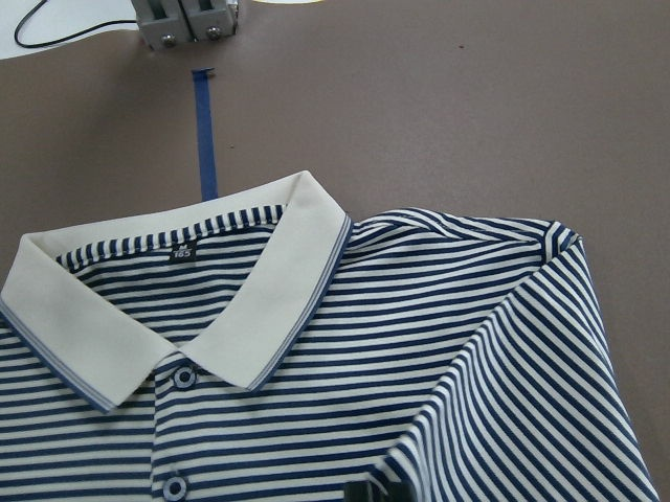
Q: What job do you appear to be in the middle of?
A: Folding a shirt
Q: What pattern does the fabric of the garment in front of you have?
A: Navy and white stripes
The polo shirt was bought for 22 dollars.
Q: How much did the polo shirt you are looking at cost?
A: 22 dollars
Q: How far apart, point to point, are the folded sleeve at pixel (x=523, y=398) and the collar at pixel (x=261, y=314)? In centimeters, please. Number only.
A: 13.3
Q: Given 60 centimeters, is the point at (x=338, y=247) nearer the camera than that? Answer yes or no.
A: yes
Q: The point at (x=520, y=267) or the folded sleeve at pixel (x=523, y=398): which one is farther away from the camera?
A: point at (x=520, y=267)
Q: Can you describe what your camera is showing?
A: A striped polo shirt with a pale collar lies on a brown surface with one sleeve folded over, next to a strip of blue tape and a grey metal device at the top edge.
